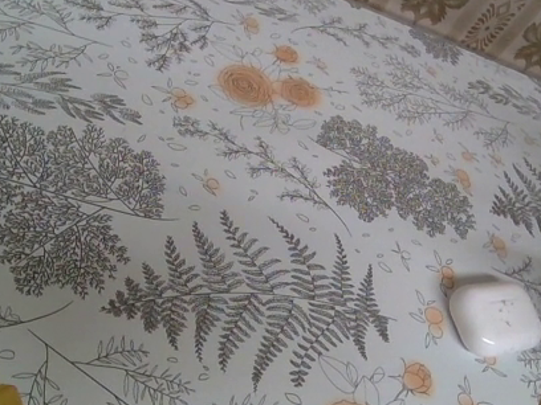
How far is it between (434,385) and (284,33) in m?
0.284

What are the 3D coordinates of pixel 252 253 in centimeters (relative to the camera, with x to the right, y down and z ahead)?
(-1.0, 2.9, 29.3)

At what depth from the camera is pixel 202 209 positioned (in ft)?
0.974

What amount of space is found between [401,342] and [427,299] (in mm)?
39

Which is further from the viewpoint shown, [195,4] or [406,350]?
[195,4]

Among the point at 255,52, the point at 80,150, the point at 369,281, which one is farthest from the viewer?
the point at 255,52

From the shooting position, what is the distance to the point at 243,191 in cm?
31.5

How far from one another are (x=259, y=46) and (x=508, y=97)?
10.04 inches

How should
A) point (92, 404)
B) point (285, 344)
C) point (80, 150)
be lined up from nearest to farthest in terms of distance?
1. point (92, 404)
2. point (285, 344)
3. point (80, 150)

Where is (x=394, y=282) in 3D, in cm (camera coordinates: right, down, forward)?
(7.7, 5.0, 31.8)

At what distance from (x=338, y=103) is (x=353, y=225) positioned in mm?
108

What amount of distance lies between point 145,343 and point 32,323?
0.168ft

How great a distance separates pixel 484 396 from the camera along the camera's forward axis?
296 mm

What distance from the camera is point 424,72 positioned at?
0.462 m

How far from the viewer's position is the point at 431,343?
0.303 meters

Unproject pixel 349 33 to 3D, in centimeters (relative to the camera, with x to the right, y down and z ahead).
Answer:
(6.8, -14.6, 45.1)

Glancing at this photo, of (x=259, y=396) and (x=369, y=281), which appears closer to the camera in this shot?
(x=259, y=396)

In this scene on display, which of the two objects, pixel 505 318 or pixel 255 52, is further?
pixel 255 52

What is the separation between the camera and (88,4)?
35.5 centimetres

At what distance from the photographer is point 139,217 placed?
280mm

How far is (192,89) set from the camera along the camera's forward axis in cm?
34.7

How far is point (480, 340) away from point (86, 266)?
0.224m

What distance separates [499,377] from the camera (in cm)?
30.7
